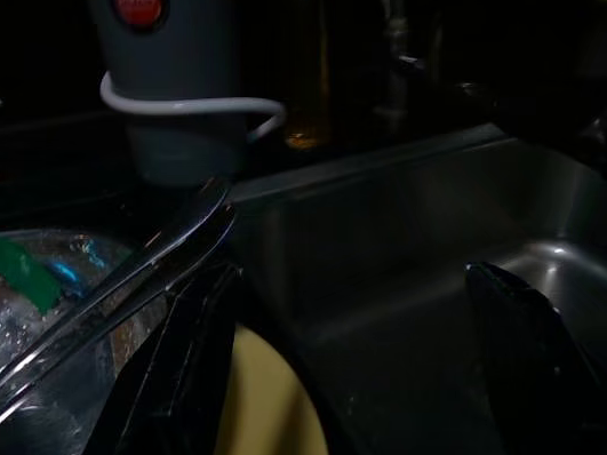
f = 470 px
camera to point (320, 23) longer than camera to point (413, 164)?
Nope
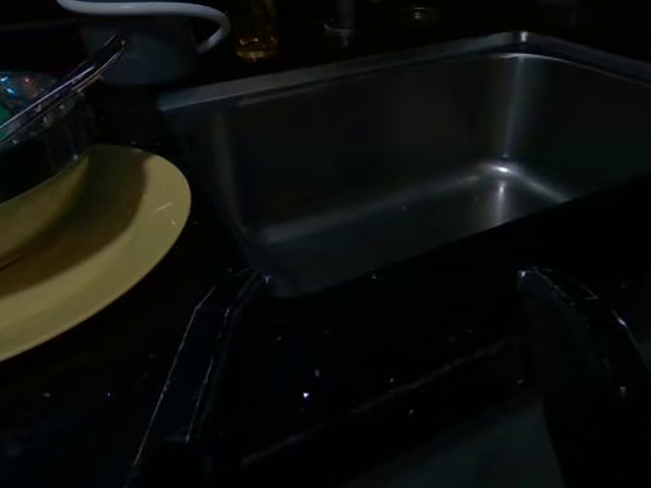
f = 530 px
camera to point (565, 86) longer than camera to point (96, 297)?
Yep
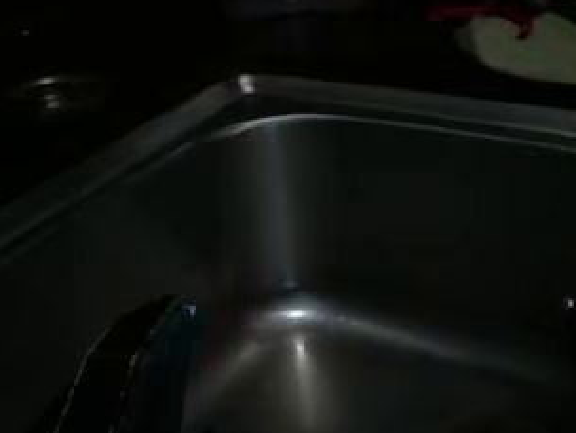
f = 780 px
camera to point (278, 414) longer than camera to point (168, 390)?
Yep
